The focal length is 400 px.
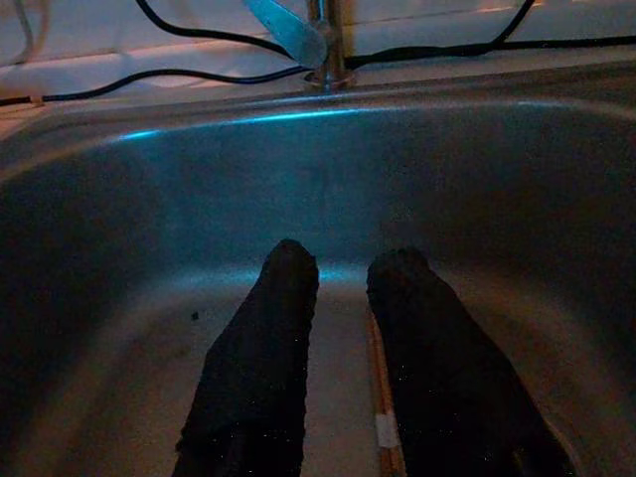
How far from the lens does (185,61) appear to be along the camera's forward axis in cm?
36.0

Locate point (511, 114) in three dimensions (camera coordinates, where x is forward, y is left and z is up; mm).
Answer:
(268, -135, 77)

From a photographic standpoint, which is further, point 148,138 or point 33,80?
point 33,80

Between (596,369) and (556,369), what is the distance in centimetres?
2.5

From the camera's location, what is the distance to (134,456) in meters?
0.280

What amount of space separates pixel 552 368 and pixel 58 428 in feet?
1.194

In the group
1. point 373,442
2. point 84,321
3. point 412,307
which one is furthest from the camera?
point 84,321

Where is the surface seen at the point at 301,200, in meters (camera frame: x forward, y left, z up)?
(0.323, 0.008, 0.023)

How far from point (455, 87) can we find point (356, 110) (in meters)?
0.079

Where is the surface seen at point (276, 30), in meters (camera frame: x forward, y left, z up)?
(0.283, 0.024, 0.140)

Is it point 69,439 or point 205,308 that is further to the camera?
point 205,308

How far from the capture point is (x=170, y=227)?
34.4 centimetres

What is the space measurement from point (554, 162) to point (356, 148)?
13.4 centimetres

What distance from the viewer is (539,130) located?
262mm

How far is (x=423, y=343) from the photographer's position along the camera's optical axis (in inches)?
2.75

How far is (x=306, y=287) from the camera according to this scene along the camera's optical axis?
0.085 m

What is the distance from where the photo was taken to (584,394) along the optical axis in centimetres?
26.8

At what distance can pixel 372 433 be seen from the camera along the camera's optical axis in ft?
0.908

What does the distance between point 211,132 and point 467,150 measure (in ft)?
0.620

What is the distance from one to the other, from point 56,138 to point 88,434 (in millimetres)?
227

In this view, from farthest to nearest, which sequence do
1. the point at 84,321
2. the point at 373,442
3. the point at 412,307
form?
the point at 84,321 > the point at 373,442 > the point at 412,307

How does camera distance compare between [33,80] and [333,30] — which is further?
[33,80]

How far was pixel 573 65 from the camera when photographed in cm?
31.0
